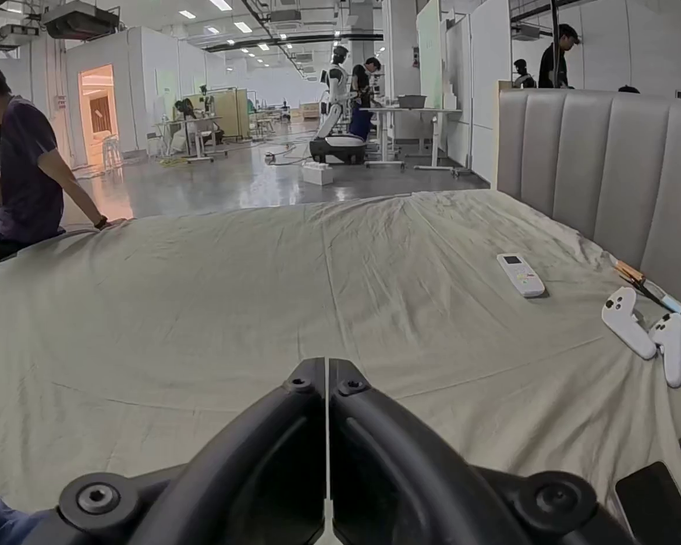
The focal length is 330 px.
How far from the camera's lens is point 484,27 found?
2.290 metres

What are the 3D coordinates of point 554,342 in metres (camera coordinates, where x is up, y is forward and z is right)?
(-0.108, 0.401, 0.299)

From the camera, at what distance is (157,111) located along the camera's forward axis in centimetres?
525.3

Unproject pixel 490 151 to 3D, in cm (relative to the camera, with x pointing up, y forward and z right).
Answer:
(109.7, 276.4, 142.8)

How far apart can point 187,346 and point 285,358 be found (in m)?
0.146

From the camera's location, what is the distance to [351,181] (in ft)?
10.875

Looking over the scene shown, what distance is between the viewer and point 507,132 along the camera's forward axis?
2.998 ft

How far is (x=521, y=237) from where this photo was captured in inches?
27.61

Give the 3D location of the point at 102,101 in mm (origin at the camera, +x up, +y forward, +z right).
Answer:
(3270, 4871, -4826)

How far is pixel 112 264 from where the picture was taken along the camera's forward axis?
66.0cm

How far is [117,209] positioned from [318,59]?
15.070 ft

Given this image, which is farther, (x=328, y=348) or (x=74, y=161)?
(x=74, y=161)

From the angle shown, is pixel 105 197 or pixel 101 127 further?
pixel 101 127

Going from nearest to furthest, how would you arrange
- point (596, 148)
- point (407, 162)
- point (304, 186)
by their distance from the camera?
point (596, 148)
point (304, 186)
point (407, 162)

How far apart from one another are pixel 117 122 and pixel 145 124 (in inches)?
26.18

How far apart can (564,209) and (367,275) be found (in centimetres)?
56.5

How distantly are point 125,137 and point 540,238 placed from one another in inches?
275.52

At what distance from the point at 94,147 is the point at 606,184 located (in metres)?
7.599

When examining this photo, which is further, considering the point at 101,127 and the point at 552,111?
the point at 101,127

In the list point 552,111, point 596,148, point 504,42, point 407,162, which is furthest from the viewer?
point 407,162

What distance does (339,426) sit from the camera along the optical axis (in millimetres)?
89

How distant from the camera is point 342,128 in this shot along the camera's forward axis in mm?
4038

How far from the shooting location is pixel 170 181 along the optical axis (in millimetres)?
3892
